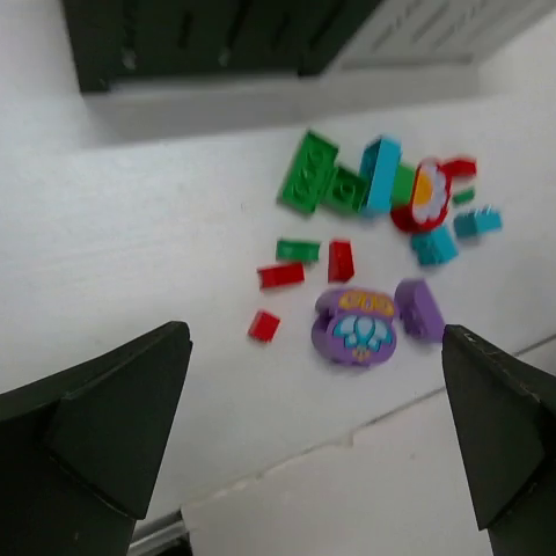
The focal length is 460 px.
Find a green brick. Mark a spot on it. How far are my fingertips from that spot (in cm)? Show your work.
Where the fingertips would meet: at (313, 333), depth ≈ 14.9 cm
Green brick: at (308, 176), depth ≈ 37.4 cm
Ahead = object depth - fingertip depth = 37.4 - 14.9 = 22.5 cm
Right of the fingertips ≈ -1.2 cm
Down from the fingertips ≈ -10.4 cm
Distance = √(ahead² + right² + down²) = √(22.5² + (-1.2)² + (-10.4)²) = 24.8 cm
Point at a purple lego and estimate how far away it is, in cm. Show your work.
Pixel: (422, 317)
Edge pixels: (405, 279), (431, 342)
Apparent size = √((431 - 405)² + (342 - 279)²) = 68 px
Physical size ≈ 5.9 cm
Depth = focal length · physical size / apparent size = 460 · 5.9 / 68 = 39.9 cm
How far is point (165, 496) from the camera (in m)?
0.32
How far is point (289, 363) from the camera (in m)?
0.37
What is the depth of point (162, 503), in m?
0.32
